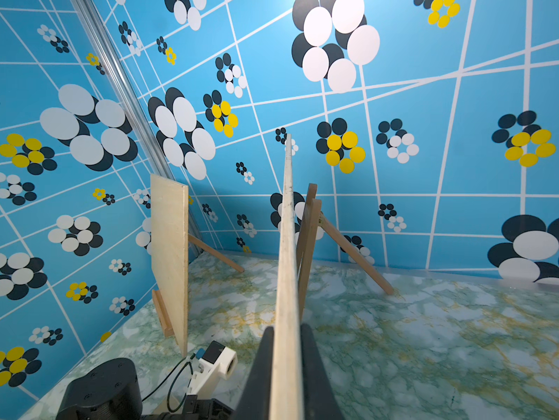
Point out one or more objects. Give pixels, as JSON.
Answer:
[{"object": "plywood board", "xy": [287, 236]}, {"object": "wooden easel", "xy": [309, 240]}]

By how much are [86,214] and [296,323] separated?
0.784m

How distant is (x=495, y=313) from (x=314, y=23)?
56.2 centimetres

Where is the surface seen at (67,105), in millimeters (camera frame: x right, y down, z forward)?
(-564, -260, 610)

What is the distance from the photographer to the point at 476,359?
0.348 metres

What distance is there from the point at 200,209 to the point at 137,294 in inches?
12.62

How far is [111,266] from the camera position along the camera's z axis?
69.4 centimetres

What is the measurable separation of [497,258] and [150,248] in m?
0.911

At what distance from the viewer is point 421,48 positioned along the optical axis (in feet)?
1.218

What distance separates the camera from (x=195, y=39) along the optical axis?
1.796ft

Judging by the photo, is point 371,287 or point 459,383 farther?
point 371,287

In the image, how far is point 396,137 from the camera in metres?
0.441

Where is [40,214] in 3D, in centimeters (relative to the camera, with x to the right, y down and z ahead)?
(-59.1, 0.9, 56.9)

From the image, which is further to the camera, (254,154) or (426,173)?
(254,154)

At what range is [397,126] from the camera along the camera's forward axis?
1.422 ft

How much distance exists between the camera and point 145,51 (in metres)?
0.629

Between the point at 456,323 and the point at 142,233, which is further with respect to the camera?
the point at 142,233

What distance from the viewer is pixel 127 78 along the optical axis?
700 millimetres
